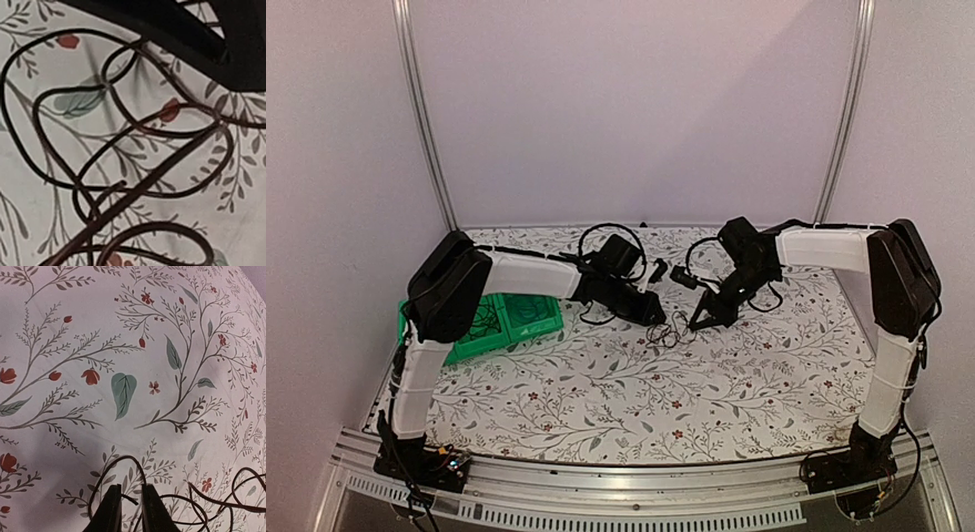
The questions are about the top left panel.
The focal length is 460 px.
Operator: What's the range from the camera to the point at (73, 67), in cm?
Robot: 17.4 cm
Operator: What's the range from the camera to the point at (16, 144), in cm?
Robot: 17.8 cm
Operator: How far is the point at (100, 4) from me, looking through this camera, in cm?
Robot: 10.7 cm
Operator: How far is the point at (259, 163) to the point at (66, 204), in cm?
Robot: 7.3 cm
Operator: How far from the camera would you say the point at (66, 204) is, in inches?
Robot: 6.7 in
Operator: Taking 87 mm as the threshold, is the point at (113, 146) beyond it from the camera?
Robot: Yep
